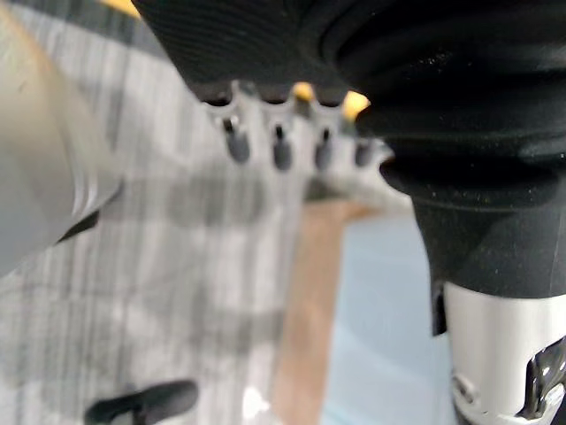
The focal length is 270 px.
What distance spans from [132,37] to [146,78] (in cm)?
7.0

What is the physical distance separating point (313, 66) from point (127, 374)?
583 millimetres

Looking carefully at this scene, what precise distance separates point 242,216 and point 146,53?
0.35 metres

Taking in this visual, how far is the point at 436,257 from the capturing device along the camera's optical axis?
8.8 cm

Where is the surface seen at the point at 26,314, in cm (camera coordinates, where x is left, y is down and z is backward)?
(39.4, 14.0, -39.5)

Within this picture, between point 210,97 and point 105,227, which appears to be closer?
point 210,97

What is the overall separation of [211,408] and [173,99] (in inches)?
24.47

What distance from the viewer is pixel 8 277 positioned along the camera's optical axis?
1.261 feet

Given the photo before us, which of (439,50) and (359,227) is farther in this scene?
(359,227)

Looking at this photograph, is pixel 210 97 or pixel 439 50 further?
pixel 210 97

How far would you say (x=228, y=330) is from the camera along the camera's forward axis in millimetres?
574

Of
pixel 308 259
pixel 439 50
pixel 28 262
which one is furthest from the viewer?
pixel 308 259

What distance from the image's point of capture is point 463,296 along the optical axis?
90 millimetres

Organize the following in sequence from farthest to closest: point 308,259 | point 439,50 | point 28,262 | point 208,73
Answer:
point 308,259 → point 28,262 → point 208,73 → point 439,50

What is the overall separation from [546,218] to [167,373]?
1.981 ft

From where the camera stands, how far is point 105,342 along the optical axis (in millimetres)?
452

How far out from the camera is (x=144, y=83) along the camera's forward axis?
48.6cm

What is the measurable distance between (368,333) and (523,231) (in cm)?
39.2

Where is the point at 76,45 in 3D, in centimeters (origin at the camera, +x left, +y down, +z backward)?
(34.6, -28.1, -42.9)

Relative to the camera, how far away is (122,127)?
46.6 centimetres

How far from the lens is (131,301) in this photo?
473 millimetres

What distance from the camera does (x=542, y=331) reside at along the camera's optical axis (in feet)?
0.26

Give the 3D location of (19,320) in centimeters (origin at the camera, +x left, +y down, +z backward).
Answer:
(40.0, 14.8, -39.1)
